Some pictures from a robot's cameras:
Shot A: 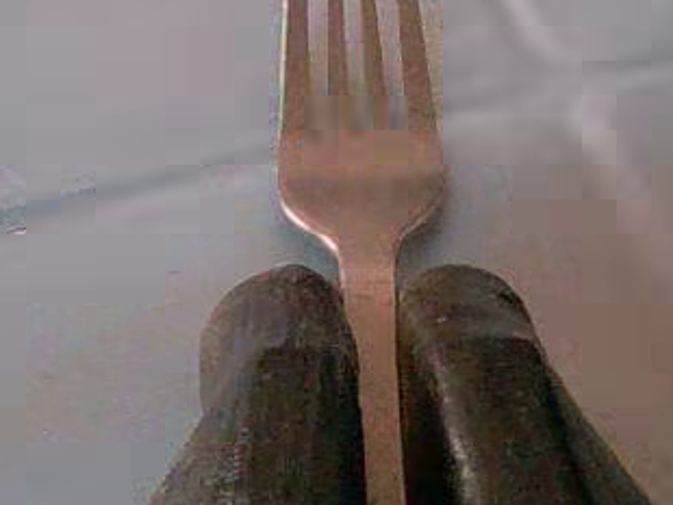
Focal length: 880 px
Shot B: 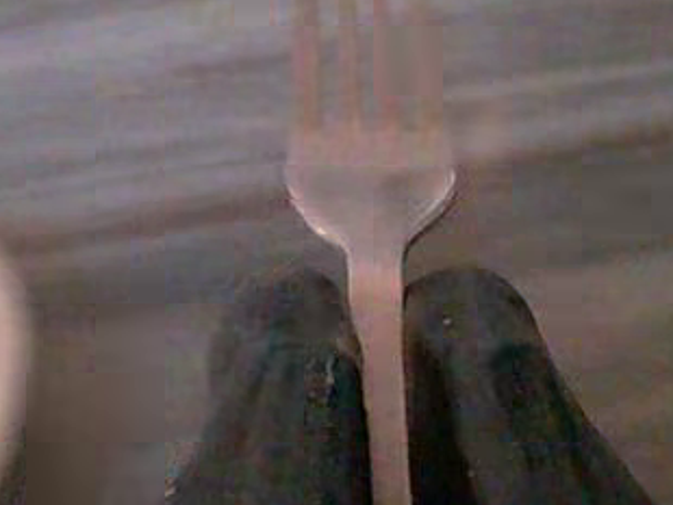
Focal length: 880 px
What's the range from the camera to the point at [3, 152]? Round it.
about 22 centimeters

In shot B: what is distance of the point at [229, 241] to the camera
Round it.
about 18 centimeters

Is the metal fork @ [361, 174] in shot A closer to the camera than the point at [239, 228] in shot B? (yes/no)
yes

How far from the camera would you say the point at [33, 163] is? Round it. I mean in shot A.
about 13 centimeters

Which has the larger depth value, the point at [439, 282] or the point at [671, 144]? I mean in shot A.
the point at [671, 144]

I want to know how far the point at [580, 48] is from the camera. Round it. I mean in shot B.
about 25 centimeters

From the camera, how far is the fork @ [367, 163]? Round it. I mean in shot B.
about 15 centimeters

